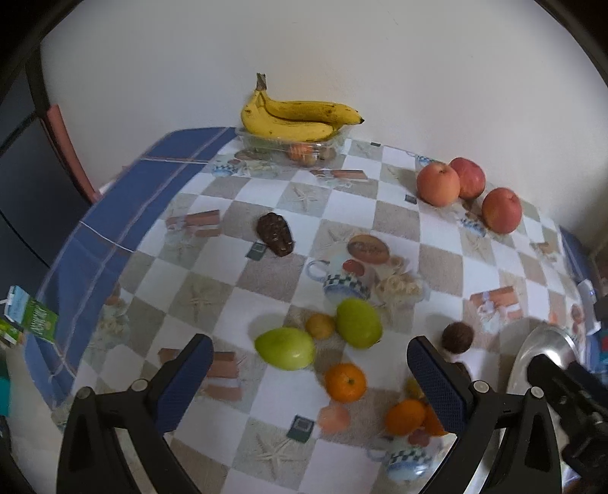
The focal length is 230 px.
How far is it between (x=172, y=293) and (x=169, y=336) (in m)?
0.05

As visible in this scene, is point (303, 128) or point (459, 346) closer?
point (459, 346)

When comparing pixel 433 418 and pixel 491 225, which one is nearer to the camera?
pixel 433 418

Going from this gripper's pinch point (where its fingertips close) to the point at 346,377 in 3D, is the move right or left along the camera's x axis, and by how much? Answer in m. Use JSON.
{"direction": "right", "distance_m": 0.032}

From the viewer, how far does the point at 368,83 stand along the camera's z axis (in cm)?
32.5

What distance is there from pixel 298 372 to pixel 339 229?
0.18 meters

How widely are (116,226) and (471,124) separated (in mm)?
697

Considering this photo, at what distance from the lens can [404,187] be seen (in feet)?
1.16

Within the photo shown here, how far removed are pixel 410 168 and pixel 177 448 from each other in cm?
54.6

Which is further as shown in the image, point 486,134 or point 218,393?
point 486,134

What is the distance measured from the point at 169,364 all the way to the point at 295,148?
36.3 centimetres

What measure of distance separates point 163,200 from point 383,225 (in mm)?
361

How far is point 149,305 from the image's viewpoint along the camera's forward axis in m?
0.24

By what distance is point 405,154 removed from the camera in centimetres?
40.8

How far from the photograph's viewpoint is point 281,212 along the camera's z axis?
31.3 centimetres

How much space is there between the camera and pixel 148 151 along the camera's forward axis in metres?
0.46

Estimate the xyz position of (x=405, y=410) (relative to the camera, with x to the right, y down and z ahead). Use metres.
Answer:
(0.083, 0.122, 0.160)

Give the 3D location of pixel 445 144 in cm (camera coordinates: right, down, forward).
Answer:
(28.0, -25.1, 36.7)

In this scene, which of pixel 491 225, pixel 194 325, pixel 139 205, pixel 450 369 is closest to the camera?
pixel 450 369

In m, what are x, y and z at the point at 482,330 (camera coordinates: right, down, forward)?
(0.214, 0.077, 0.221)

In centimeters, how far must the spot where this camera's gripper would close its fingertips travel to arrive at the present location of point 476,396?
9.6

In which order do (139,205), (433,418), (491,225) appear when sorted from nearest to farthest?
(433,418), (491,225), (139,205)

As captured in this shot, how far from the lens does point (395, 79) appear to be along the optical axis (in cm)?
30.2

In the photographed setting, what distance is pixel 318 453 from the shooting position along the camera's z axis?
0.536 ft

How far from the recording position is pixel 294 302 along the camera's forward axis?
247 mm

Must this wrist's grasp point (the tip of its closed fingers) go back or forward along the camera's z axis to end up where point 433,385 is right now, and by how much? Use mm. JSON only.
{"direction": "back", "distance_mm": 53}

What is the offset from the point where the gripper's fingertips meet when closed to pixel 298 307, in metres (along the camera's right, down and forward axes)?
(-0.010, 0.007, 0.114)
